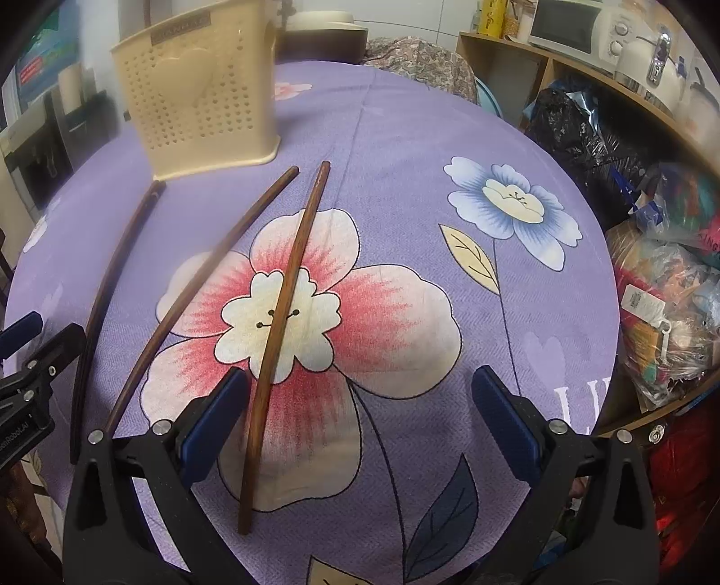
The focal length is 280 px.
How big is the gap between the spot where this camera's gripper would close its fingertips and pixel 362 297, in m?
0.04

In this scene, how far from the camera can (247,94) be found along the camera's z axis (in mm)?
162

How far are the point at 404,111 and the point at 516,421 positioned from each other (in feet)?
1.23

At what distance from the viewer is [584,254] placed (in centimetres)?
18.0

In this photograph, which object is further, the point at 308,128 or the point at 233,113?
the point at 308,128

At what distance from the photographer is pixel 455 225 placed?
0.18 m

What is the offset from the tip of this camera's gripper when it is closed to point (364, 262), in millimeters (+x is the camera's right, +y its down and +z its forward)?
(1, -53, 28)

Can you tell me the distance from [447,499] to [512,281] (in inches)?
5.13

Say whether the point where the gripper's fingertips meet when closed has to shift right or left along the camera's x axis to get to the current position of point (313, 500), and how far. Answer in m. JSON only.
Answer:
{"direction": "left", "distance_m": 0.020}

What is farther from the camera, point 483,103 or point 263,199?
point 483,103

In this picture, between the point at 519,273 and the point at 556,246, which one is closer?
the point at 519,273

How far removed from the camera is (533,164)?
26.7cm

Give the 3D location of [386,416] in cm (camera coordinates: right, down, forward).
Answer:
(1.1, 5.3, 10.8)

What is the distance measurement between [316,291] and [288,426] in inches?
2.74

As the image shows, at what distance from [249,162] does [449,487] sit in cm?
26.8

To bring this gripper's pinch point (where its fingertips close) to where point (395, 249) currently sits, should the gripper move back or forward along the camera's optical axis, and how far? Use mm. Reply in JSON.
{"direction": "forward", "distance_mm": 35}

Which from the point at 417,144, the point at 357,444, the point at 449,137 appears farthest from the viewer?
the point at 449,137

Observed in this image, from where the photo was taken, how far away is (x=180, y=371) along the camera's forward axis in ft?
0.36

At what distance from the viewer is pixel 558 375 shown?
0.392 ft

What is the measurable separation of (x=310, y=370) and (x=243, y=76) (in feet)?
0.68

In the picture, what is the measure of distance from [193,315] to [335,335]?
78 millimetres

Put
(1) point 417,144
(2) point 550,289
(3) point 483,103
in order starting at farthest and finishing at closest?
(3) point 483,103
(1) point 417,144
(2) point 550,289

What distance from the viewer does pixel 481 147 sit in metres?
0.27

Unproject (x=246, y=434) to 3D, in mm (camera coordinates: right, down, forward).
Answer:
(-49, 61, 99)

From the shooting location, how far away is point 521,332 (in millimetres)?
135

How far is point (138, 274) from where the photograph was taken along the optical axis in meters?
0.14

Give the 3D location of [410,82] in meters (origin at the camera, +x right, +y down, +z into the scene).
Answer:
(0.099, -0.419, 0.436)
